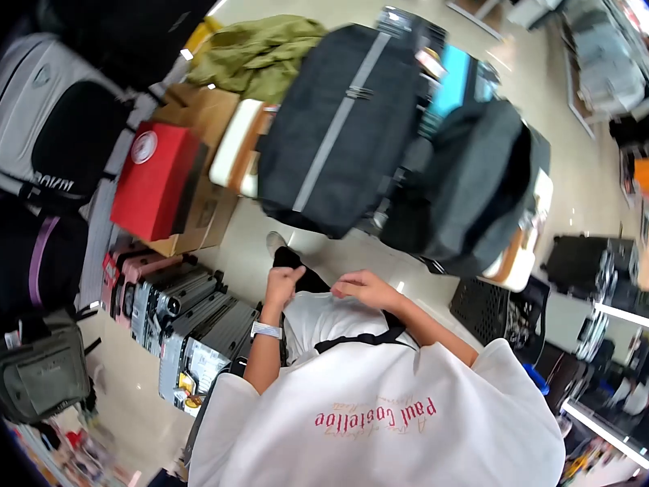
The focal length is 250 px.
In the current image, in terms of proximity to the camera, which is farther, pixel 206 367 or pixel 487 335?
pixel 487 335

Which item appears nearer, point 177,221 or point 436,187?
point 436,187

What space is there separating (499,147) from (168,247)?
1.021m

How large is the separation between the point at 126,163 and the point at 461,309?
1599 millimetres

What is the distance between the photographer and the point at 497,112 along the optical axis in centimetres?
41.8

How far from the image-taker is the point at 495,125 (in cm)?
41.6

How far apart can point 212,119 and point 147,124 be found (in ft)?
0.854

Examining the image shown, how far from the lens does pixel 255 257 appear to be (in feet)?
4.328

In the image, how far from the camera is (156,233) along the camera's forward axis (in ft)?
1.930

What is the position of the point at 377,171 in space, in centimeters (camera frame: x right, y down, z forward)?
(9.3, -13.0, 42.9)

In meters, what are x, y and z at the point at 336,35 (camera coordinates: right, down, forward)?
(0.015, -0.441, 0.396)

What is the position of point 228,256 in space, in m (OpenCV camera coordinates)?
(-0.521, 0.071, 1.292)

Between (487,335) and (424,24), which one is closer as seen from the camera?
(424,24)

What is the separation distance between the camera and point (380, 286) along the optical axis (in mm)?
431

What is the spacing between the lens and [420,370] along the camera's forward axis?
29.5 cm

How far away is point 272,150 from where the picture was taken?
0.408 metres

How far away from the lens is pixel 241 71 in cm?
82.6

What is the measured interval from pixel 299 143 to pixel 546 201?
86.2 cm

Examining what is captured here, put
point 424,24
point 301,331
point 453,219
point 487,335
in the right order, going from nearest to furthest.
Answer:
point 453,219
point 301,331
point 424,24
point 487,335

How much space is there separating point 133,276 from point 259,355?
0.734 meters

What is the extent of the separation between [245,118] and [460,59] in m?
0.846

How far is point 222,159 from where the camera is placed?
788 mm

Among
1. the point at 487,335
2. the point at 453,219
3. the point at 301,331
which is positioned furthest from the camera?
the point at 487,335
